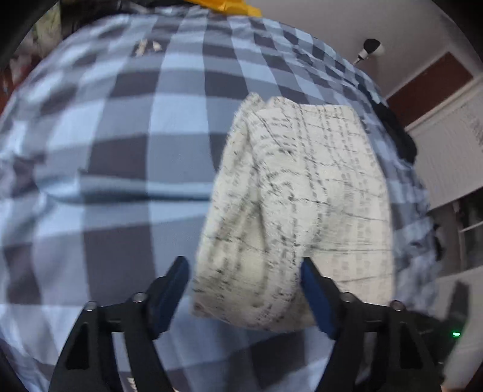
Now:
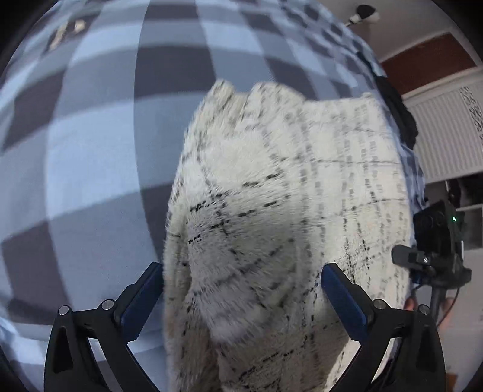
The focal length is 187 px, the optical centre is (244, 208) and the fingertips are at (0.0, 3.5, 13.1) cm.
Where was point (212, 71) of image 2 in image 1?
[246, 89]
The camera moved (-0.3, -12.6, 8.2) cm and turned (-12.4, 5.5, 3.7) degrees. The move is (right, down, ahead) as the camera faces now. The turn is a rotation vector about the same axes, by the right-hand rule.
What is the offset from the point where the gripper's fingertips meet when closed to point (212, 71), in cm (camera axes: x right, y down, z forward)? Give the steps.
In image 1: (246, 89)
Lens distortion: too large to triangulate
Estimated depth ~ 14.4 cm
Right of the camera ~ -3.2 cm
Down from the camera ~ -13.3 cm
Offset = (right, down, depth) - fingertips = (-3.2, -13.3, 14.4) - (0.0, 3.5, 13.1) = (-3.2, -16.8, 1.3) cm
Between the fingers? no
